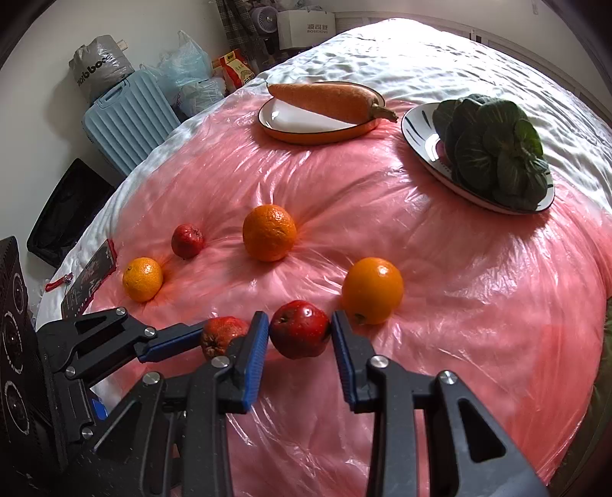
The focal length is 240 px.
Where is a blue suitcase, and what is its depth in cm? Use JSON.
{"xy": [126, 119], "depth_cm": 82.9}
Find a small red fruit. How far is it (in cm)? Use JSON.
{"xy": [187, 241], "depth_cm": 19.4}
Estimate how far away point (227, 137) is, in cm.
27.7
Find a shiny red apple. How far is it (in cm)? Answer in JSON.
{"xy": [300, 333], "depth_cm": 11.0}
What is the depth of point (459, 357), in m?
0.105
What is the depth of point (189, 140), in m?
0.301
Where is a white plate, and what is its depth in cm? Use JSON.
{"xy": [424, 153], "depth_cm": 19.3}
